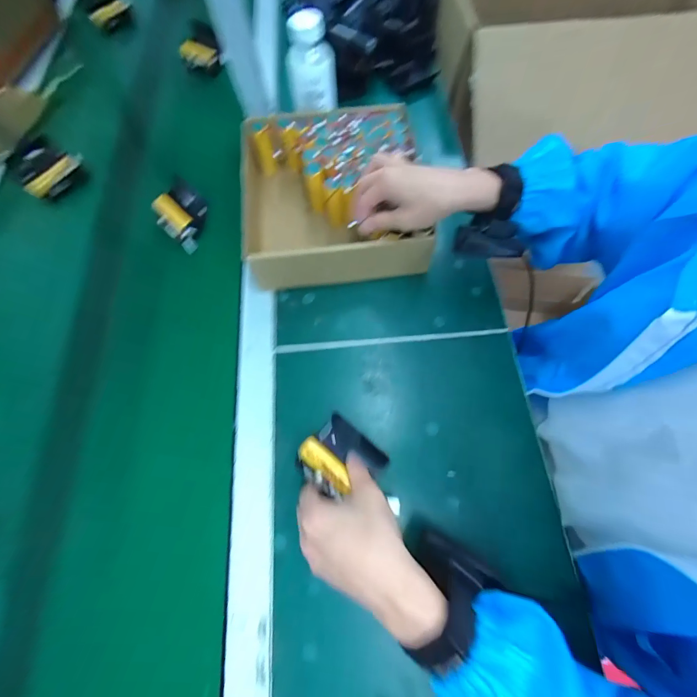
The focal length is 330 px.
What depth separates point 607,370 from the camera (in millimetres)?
243

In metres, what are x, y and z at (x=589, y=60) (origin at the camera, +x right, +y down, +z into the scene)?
(0.389, -0.463, 0.519)

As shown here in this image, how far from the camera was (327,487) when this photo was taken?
32.8 cm

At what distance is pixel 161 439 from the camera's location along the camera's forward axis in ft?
1.565

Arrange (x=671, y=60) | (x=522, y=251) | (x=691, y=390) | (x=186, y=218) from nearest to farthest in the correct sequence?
(x=691, y=390), (x=522, y=251), (x=186, y=218), (x=671, y=60)

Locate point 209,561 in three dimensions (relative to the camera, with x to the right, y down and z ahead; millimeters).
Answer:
(-163, 250, 403)

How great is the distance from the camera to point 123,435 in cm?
46.2

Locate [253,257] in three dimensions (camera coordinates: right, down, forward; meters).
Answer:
(-0.107, -0.104, 0.380)

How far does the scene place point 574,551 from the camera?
0.330 metres

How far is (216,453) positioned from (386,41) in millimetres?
743

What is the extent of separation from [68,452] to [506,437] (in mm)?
532

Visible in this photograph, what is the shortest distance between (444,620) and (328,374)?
0.257 m

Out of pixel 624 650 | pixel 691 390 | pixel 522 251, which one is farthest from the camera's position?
pixel 522 251

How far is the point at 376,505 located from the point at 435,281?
0.295 m

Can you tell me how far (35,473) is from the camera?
0.400 metres

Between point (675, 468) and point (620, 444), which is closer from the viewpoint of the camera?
point (675, 468)

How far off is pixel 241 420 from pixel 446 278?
0.324m

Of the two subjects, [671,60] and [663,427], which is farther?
[671,60]

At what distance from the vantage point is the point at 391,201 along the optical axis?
34.8 centimetres

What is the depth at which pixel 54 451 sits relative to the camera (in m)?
0.418

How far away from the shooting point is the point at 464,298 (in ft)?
1.460

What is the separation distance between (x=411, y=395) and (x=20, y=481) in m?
0.459

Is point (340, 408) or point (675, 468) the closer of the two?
point (675, 468)
